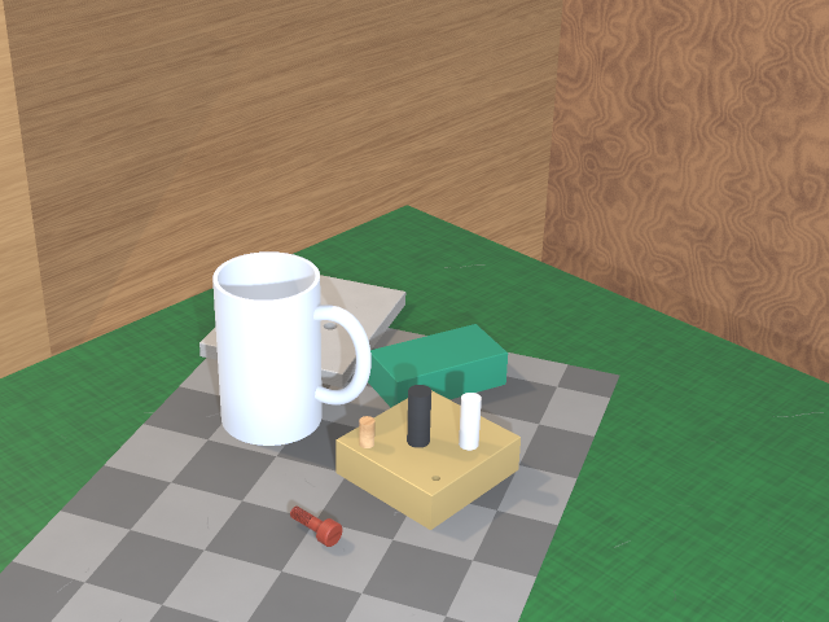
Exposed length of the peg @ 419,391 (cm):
3.8
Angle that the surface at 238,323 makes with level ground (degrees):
90
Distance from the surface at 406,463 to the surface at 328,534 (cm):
7.0
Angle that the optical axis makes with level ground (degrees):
30
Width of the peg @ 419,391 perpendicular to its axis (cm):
1.4
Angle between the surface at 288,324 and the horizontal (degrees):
90
